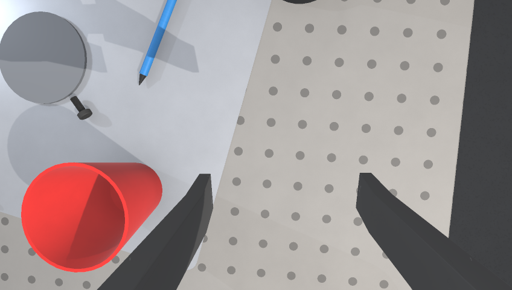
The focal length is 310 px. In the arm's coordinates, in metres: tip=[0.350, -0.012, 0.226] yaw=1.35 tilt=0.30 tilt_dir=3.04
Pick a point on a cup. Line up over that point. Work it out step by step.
Cup: pixel (87, 211)
Where the gripper would land: (279, 154)
Offset right in the image ≈ -0.200 m
Offset up in the image ≈ -0.055 m
Image right, in the arm's axes = (cos(yaw), sin(yaw)) = (cos(1.35), sin(1.35)) = (0.219, 0.976)
Image up, in the arm's axes = (-sin(yaw), cos(yaw)) = (-0.976, 0.219)
Move = offset right · image right + offset up · image up = -0.200 · (0.219, 0.976) + (-0.055) · (-0.976, 0.219) = (0.010, -0.207) m
New position = tip + move = (0.350, -0.012) + (0.010, -0.207) = (0.360, -0.219) m
Length of the move = √(0.010² + (-0.207)²) = 0.207 m
Lined up before the move (within 0.02 m)? 0.207 ≥ 0.02, so no
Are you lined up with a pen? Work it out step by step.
Pen: pixel (156, 39)
Where the gripper would land: (279, 154)
Offset right in the image ≈ -0.136 m
Offset up in the image ≈ 0.129 m
Image right, in the arm's axes = (cos(yaw), sin(yaw)) = (cos(1.35), sin(1.35)) = (0.219, 0.976)
Image up, in the arm's axes = (-sin(yaw), cos(yaw)) = (-0.976, 0.219)
Move = offset right · image right + offset up · image up = -0.136 · (0.219, 0.976) + 0.129 · (-0.976, 0.219) = (-0.156, -0.104) m
New position = tip + move = (0.350, -0.012) + (-0.156, -0.104) = (0.194, -0.116) m
Length of the move = √((-0.156)² + (-0.104)²) = 0.187 m
Lined up (within 0.02 m)? 0.187 ≥ 0.02, so no
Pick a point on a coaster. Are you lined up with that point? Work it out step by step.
Coaster: pixel (42, 57)
Where the gripper would land: (279, 154)
Offset right in the image ≈ -0.272 m
Offset up in the image ≈ 0.113 m
Image right, in the arm's axes = (cos(yaw), sin(yaw)) = (cos(1.35), sin(1.35)) = (0.219, 0.976)
Image up, in the arm's axes = (-sin(yaw), cos(yaw)) = (-0.976, 0.219)
Move = offset right · image right + offset up · image up = -0.272 · (0.219, 0.976) + 0.113 · (-0.976, 0.219) = (-0.170, -0.241) m
New position = tip + move = (0.350, -0.012) + (-0.170, -0.241) = (0.180, -0.253) m
Length of the move = √((-0.170)² + (-0.241)²) = 0.295 m
Lined up (within 0.02 m)? 0.295 ≥ 0.02, so no
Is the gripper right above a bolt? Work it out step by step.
Bolt: pixel (81, 109)
Where the gripper would land: (279, 154)
Offset right in the image ≈ -0.225 m
Offset up in the image ≈ 0.053 m
Image right, in the arm's axes = (cos(yaw), sin(yaw)) = (cos(1.35), sin(1.35)) = (0.219, 0.976)
Image up, in the arm's axes = (-sin(yaw), cos(yaw)) = (-0.976, 0.219)
Move = offset right · image right + offset up · image up = -0.225 · (0.219, 0.976) + 0.053 · (-0.976, 0.219) = (-0.101, -0.208) m
New position = tip + move = (0.350, -0.012) + (-0.101, -0.208) = (0.249, -0.220) m
Length of the move = √((-0.101)² + (-0.208)²) = 0.231 m
Lined up (within 0.02 m)? 0.231 ≥ 0.02, so no
